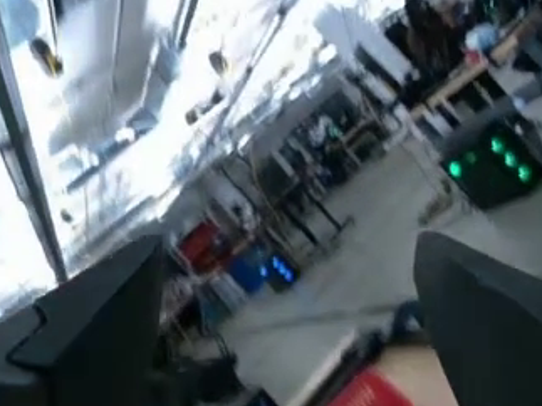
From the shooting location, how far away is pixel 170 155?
555.9cm

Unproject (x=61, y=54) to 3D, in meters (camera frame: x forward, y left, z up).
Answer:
(3.365, 1.343, 0.949)

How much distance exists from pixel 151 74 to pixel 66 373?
187.20 inches

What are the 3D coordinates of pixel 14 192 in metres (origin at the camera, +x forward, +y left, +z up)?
(4.102, 1.977, 0.084)

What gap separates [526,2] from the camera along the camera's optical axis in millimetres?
3296

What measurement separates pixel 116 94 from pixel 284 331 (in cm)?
265.2

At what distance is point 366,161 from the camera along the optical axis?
6.303m

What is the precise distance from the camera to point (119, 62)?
401.0 centimetres

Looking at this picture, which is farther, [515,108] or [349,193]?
[349,193]

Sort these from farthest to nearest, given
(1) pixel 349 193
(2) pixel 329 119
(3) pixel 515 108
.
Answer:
(1) pixel 349 193
(2) pixel 329 119
(3) pixel 515 108

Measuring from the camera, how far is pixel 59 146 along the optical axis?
14.594ft

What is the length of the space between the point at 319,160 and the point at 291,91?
0.823m

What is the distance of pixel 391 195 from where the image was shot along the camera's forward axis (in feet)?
19.823

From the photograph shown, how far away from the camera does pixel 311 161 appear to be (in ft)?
19.863

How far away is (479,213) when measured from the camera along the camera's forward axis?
156.78 inches

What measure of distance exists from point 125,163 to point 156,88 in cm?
86.7

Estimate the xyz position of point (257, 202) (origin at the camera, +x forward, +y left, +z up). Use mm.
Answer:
(6068, 156, 18)

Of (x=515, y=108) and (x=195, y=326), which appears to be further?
(x=195, y=326)

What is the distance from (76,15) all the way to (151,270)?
3.528 metres

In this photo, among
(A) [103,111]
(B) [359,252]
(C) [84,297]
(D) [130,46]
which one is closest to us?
(C) [84,297]

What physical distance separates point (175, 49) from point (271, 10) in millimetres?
977

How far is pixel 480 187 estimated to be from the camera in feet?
12.377

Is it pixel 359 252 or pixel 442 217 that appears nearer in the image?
pixel 442 217
